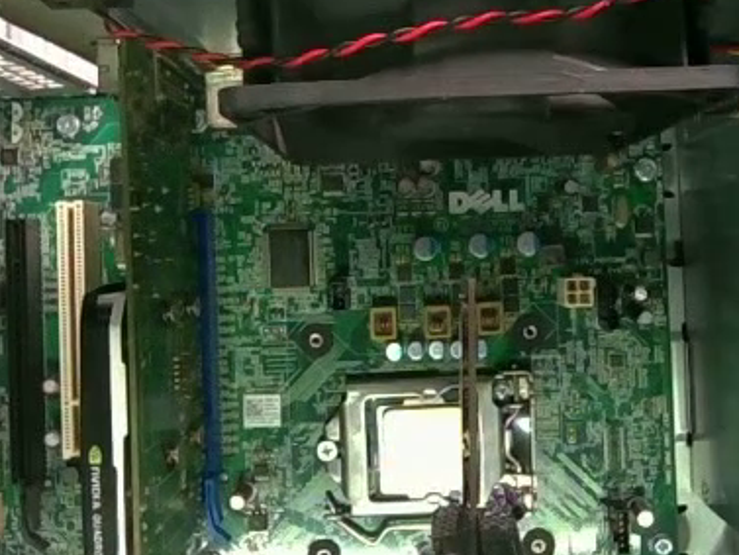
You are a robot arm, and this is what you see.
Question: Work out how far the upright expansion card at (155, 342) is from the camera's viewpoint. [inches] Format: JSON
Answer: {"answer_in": 8.8}

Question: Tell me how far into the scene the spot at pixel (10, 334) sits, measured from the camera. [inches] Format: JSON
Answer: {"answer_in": 10.8}

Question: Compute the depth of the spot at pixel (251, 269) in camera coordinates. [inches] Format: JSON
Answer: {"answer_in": 10.9}

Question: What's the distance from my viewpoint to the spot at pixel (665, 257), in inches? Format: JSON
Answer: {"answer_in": 10.6}

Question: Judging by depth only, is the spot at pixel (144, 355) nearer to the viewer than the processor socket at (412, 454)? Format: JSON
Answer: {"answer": true}

